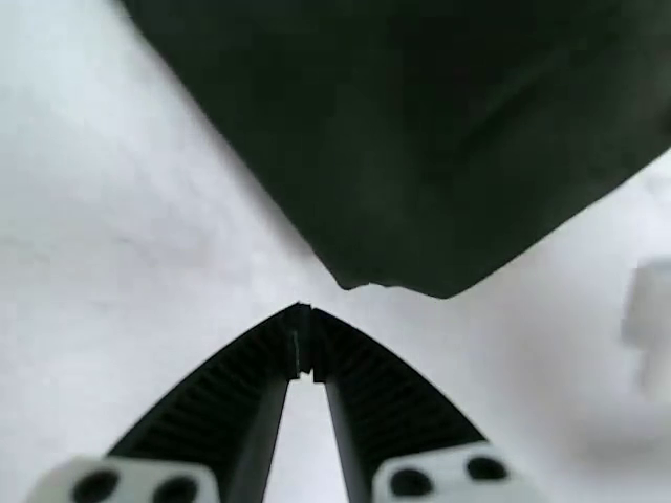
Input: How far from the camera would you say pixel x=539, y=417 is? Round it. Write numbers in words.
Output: Twenty centimetres.
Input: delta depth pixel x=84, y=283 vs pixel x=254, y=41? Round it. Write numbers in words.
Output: Three centimetres.
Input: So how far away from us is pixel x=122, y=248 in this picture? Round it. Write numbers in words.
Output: Seventeen centimetres.
